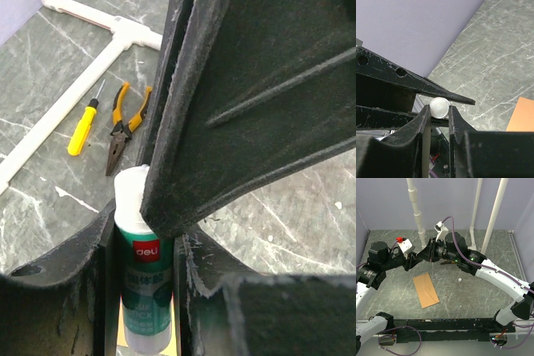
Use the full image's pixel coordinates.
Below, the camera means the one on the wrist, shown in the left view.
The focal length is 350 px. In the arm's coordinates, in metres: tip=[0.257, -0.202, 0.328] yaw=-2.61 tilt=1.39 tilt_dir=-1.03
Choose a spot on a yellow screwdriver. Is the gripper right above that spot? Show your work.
Yellow screwdriver: pixel (84, 127)
Spot straight below the gripper: (150, 206)
Offset right in the picture ≈ -0.140 m
Offset up in the picture ≈ 0.248 m
Picture right, in the arm's axes = (cos(yaw), sin(yaw)) = (cos(-2.61), sin(-2.61)) = (-0.862, -0.507)
Picture up, in the arm's axes = (-sin(yaw), cos(yaw)) = (0.507, -0.862)
Move = offset right × picture right + offset up × picture up = -0.140 × (-0.862, -0.507) + 0.248 × (0.507, -0.862) = (0.246, -0.143) m
New position = tip + move = (0.257, -0.202) + (0.246, -0.143) = (0.503, -0.345) m
Distance to move = √(0.246² + (-0.143)²) = 0.285 m
Lined up (within 0.02 m)? 0.285 ≥ 0.02, so no
